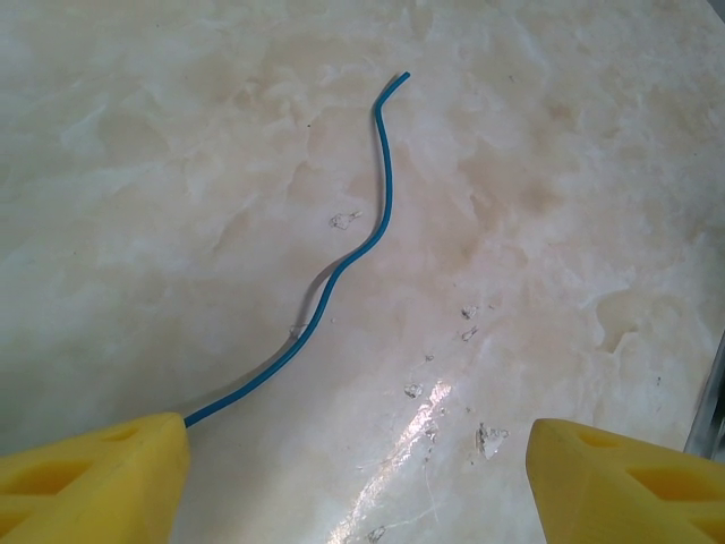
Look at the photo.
- Which one's further back, the surface at [80, 170] or the bench @ [566, 170]?
- The bench @ [566, 170].
- Which one's further back, the surface at [708, 368] or the surface at [244, 448]?
- The surface at [708, 368].
- Which one's further back, the surface at [28, 424] or the surface at [284, 445]?
- The surface at [284, 445].
- Which one's further back, the surface at [252, 117] or the surface at [629, 492]?
- The surface at [252, 117].
